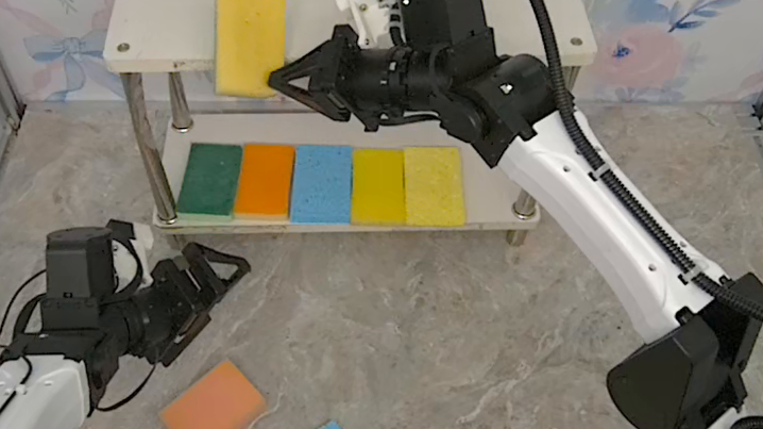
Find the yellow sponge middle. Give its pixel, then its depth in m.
(433, 174), 1.047 m
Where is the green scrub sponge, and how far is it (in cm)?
(213, 171), 104.1 cm
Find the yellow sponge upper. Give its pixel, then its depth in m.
(377, 177), 1.040 m
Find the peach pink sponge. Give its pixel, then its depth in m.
(210, 413), 0.909 m
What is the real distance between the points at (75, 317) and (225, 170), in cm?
38.5
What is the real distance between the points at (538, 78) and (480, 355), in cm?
45.4
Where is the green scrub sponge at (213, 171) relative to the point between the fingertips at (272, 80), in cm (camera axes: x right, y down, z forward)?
-10.2, 8.4, 25.9
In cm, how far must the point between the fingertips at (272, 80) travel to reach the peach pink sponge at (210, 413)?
39.4
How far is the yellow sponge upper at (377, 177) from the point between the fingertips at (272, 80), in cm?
29.6
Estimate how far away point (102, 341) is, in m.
0.67
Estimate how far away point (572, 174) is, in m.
0.59
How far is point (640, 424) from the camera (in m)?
0.62
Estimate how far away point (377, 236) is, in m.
1.08
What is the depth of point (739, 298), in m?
0.56
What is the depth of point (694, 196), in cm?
113.1
